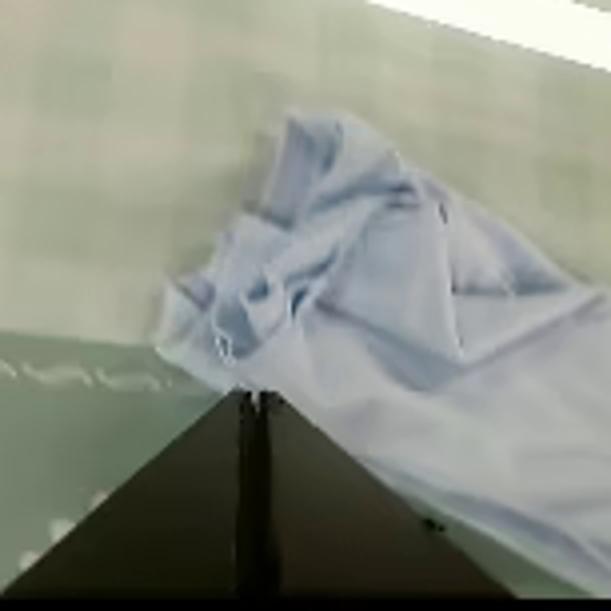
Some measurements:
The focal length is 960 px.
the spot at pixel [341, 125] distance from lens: 549 mm.
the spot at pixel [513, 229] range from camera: 583 mm.
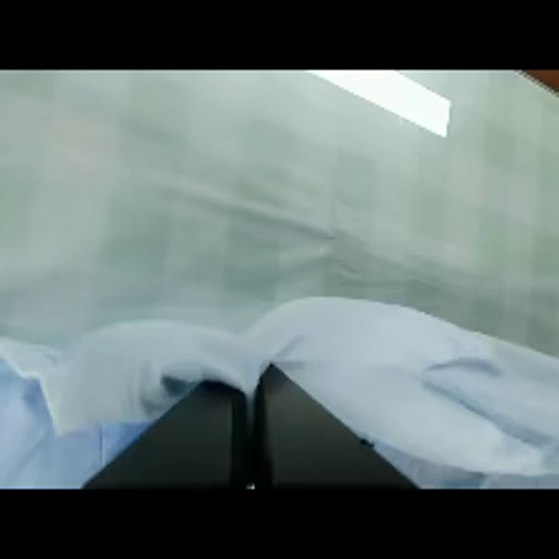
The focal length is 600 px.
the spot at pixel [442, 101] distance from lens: 496 mm.
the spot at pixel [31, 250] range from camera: 317 mm.
